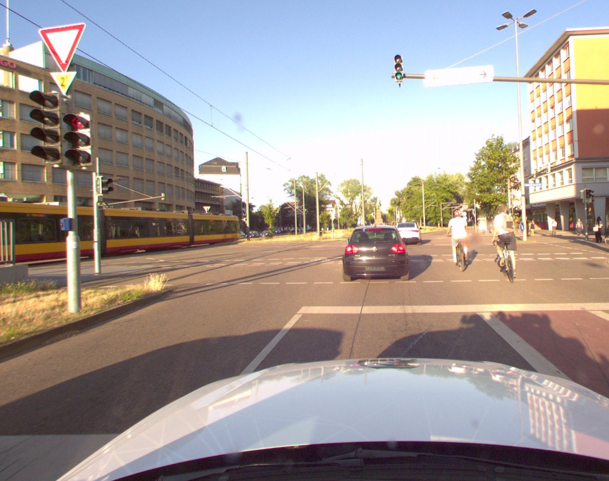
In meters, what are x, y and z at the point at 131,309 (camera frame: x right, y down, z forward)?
(-2.94, 1.20, 7.39)

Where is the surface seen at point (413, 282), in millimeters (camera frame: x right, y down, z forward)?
(2753, 1053, 8762)

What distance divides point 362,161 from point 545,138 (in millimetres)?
25687

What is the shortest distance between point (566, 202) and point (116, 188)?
6385cm

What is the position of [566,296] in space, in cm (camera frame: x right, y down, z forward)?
(512, 112, 628)

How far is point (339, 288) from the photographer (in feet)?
28.2

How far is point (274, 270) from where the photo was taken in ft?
40.4

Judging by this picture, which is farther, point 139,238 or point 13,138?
point 13,138

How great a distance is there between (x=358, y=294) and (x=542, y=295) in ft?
12.3

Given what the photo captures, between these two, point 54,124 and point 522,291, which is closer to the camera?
point 54,124

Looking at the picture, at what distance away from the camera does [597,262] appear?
1060cm

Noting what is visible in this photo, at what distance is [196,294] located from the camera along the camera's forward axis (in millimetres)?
8639

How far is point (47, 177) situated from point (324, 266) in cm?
5112

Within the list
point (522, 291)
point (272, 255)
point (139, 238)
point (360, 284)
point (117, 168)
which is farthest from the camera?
point (117, 168)

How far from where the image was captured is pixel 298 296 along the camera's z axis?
25.6 feet

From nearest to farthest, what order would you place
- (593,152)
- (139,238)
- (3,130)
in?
(139,238) → (593,152) → (3,130)

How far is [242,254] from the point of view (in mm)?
21736

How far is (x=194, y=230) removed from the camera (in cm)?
3864

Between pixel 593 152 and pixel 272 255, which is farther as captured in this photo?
pixel 593 152

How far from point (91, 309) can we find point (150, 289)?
2.25 m

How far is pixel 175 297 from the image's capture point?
843cm

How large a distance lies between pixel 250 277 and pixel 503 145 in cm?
4828

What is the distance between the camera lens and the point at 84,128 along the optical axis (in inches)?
261
